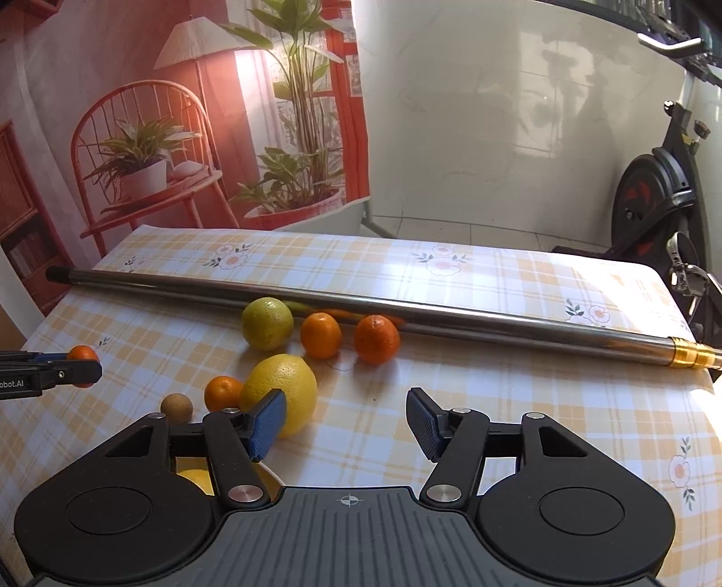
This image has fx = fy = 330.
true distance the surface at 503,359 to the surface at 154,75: 97.8 centimeters
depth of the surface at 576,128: 90.2 centimeters
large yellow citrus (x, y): 295,380
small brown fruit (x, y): 177,407
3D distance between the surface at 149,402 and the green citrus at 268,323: 14.4 centimeters
